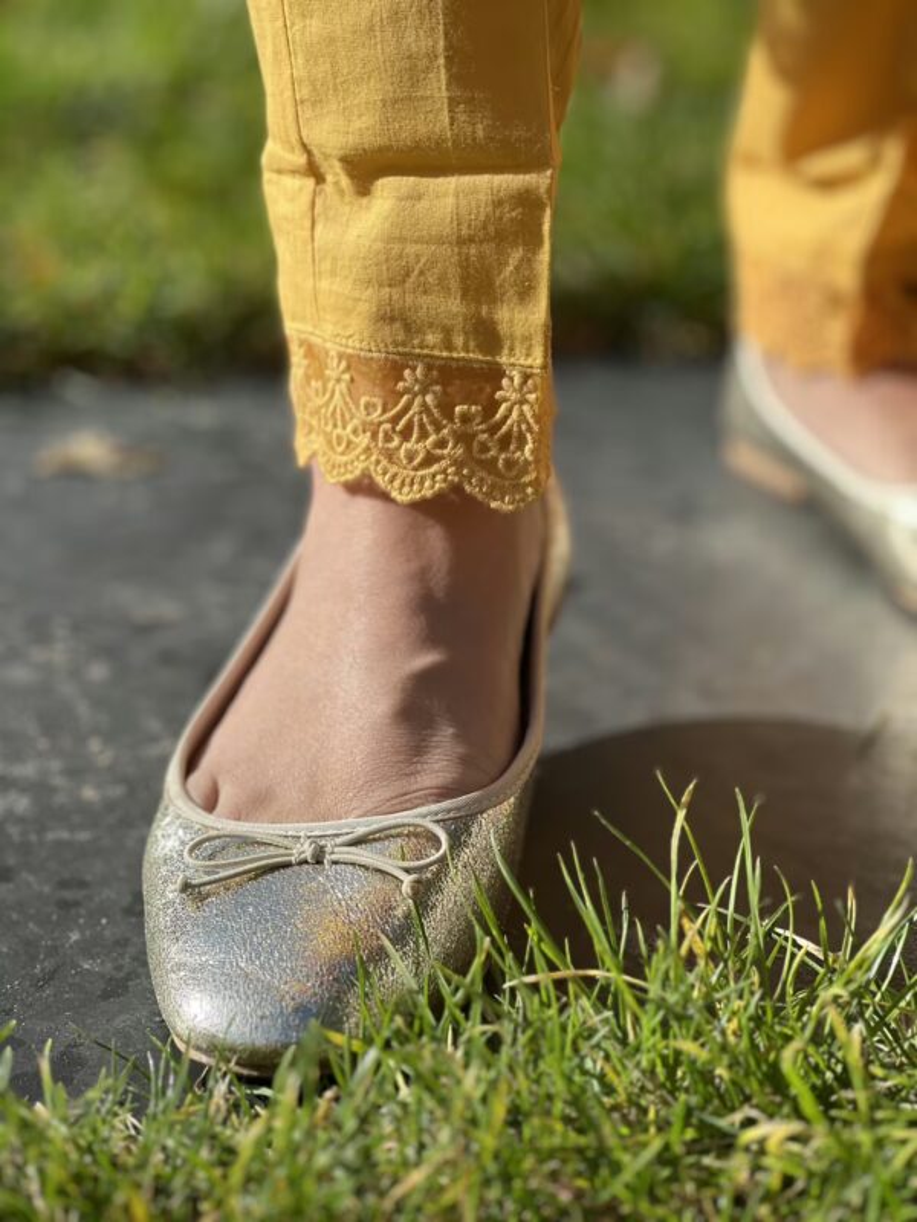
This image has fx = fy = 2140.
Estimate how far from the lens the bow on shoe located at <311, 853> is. That's 49.8 centimetres.
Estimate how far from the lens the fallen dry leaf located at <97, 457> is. That's 84.0 centimetres.
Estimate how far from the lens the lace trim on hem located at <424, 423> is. That's 51.3 centimetres.
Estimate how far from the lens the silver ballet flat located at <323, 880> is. That's 49.3 centimetres.
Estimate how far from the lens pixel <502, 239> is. That's 49.9 centimetres.
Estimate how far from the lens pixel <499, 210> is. That's 49.5 centimetres.
